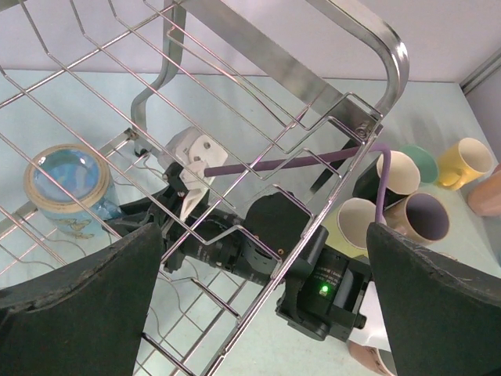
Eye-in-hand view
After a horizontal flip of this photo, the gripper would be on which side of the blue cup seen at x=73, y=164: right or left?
left
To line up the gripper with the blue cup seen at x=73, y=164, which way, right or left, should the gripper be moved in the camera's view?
left
